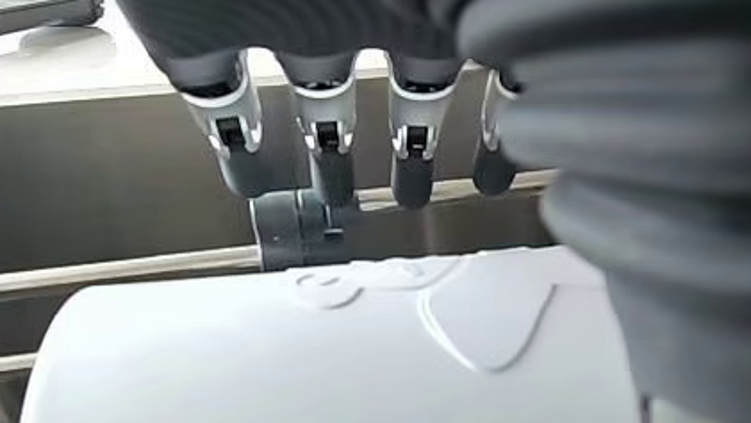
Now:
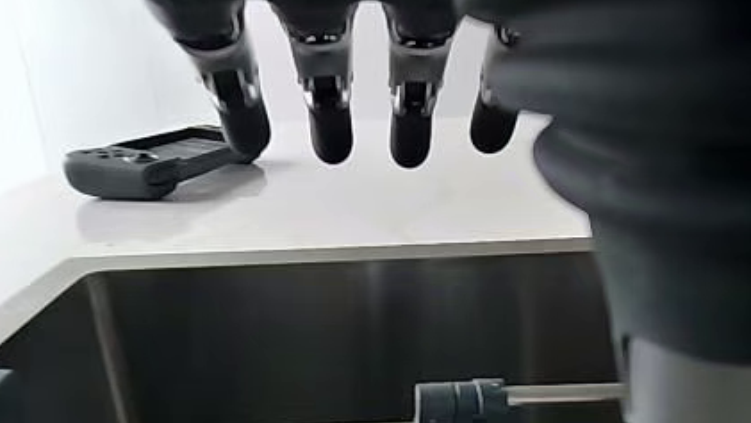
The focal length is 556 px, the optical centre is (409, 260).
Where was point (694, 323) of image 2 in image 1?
on the gripper
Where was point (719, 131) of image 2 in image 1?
on the gripper
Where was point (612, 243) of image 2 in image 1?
on the gripper
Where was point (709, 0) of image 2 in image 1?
on the gripper
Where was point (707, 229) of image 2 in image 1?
on the gripper
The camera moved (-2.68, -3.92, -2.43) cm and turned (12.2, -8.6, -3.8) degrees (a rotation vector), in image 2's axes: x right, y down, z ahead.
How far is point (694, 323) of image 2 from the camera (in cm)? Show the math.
Same point in image 1: it moves with the camera, so can't triangulate
Estimated depth ≈ 6.3 cm
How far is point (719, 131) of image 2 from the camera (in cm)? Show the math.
Same point in image 1: it moves with the camera, so can't triangulate
Estimated depth ≈ 5.1 cm
